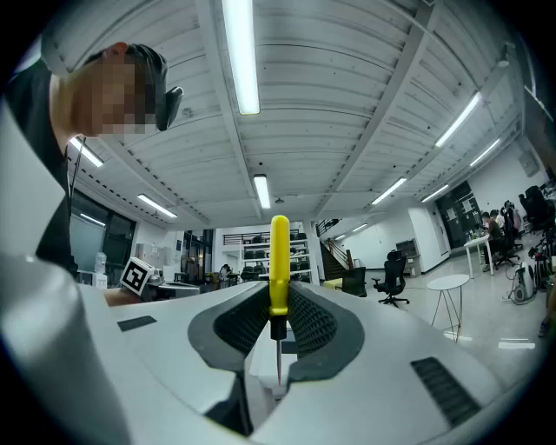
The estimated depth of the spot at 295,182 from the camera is 2.91 meters.
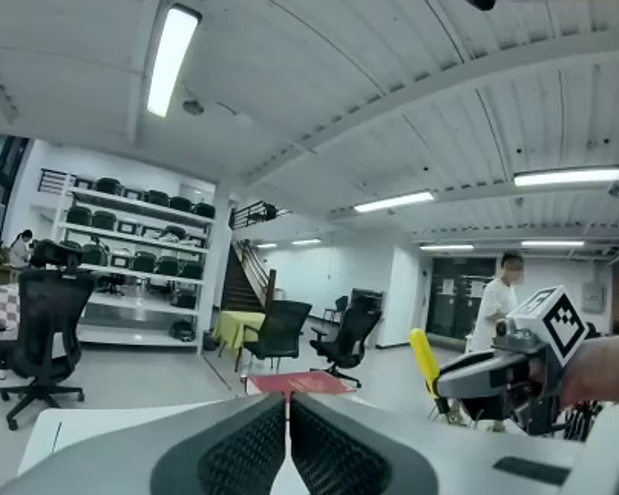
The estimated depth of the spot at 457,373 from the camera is 0.21 meters.
